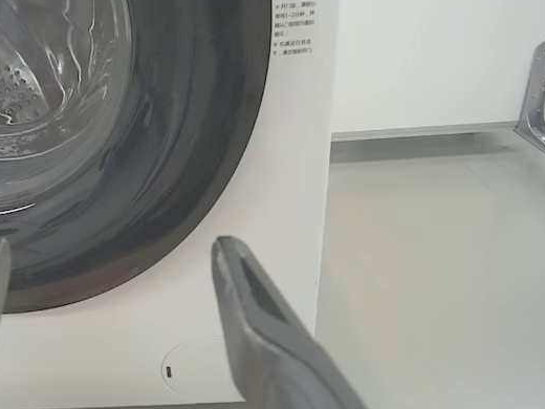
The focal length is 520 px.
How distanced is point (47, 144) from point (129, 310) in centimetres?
18.8

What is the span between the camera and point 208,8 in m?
0.372

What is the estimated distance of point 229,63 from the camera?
1.278 feet

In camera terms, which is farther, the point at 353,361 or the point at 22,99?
the point at 353,361

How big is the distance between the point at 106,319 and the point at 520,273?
65.4cm

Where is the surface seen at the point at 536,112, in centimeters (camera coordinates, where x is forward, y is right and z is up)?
(118.6, 49.6, 17.6)

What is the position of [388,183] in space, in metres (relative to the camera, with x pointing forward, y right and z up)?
(1.160, 0.224, 0.042)

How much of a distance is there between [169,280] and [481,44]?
847 mm

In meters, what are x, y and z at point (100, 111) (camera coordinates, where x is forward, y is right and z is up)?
(0.419, -0.142, 0.080)

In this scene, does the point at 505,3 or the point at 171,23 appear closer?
the point at 171,23

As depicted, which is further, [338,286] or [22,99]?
[338,286]

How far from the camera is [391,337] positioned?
0.758m

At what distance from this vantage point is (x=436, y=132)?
1180 millimetres

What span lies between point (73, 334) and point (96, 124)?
23.2cm

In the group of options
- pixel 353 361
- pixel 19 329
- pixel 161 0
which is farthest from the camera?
pixel 353 361

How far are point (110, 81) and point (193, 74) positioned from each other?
7.2cm

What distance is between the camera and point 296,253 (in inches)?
20.20

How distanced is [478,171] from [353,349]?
1.996 ft

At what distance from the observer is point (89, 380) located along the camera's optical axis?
548 mm

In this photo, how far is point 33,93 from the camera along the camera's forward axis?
1.391 feet

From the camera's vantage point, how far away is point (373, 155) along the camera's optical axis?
1.275 metres

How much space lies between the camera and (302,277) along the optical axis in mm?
529

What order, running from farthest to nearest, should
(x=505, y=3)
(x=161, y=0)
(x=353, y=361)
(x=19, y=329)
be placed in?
(x=505, y=3) → (x=353, y=361) → (x=19, y=329) → (x=161, y=0)
